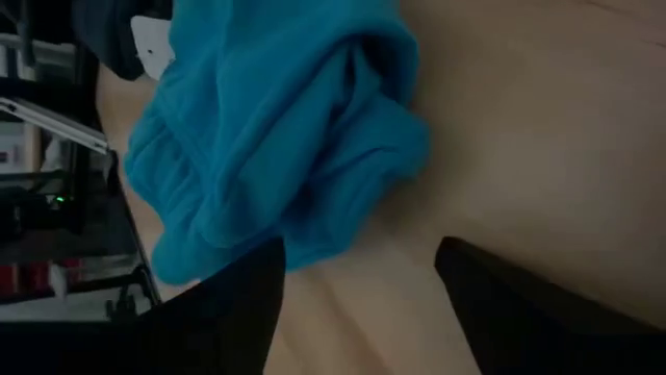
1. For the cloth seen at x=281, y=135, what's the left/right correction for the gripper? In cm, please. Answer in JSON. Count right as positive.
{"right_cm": -2.6}
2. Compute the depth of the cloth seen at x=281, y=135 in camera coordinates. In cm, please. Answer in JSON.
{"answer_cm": 9.8}
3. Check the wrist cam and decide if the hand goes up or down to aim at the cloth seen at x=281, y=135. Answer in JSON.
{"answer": "up"}
